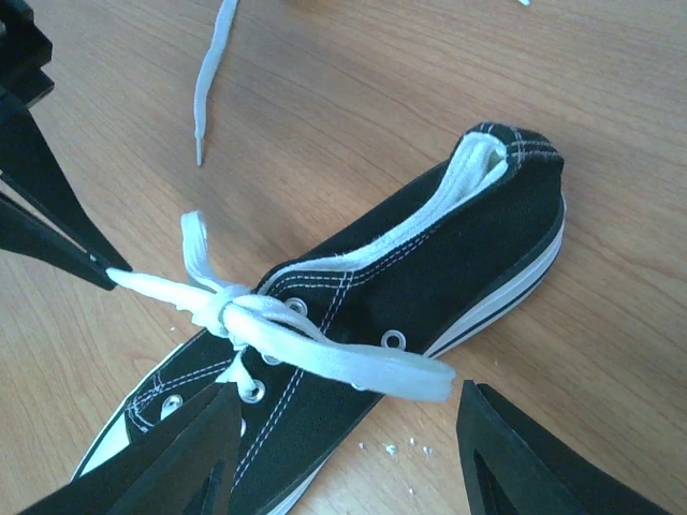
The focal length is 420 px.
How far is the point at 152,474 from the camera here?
0.056 m

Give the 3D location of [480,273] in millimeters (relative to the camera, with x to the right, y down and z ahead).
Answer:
(49, 6, 149)

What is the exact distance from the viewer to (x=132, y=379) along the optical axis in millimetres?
234

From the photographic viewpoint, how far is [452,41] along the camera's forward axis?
22.7 centimetres

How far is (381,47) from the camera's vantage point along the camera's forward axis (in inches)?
9.64

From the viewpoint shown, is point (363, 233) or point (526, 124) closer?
point (363, 233)

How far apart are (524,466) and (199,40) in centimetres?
34.7

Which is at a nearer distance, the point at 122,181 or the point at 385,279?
the point at 385,279

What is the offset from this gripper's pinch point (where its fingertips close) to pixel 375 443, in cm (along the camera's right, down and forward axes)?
(1.2, 4.5, 8.1)

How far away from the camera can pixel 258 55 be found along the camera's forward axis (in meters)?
0.284

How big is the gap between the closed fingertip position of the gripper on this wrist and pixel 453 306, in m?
0.069

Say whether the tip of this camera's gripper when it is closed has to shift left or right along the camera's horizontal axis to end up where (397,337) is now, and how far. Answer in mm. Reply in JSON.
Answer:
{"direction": "right", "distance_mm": 18}

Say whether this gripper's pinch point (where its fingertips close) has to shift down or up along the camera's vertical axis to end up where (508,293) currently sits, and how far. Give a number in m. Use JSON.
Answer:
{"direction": "up", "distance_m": 0.020}

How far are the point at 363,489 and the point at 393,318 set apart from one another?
7.7 cm

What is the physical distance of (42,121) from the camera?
1.188ft

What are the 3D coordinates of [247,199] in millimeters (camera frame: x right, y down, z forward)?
(-56, -34, 246)

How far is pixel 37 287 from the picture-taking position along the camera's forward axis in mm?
291

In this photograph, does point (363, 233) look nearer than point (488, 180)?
No

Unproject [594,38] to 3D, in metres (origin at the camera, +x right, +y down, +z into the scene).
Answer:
(0.119, -0.104, 0.197)

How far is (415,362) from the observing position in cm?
12.7

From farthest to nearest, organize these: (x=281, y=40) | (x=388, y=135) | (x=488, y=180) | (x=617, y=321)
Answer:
(x=281, y=40) → (x=388, y=135) → (x=617, y=321) → (x=488, y=180)

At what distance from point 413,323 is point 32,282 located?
11.19 inches

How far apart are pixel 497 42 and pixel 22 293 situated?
0.347 metres

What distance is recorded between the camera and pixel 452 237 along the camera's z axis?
153mm

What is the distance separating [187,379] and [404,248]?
0.368 ft

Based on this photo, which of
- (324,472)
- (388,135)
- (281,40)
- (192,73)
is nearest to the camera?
(324,472)

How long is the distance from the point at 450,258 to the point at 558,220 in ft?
0.135
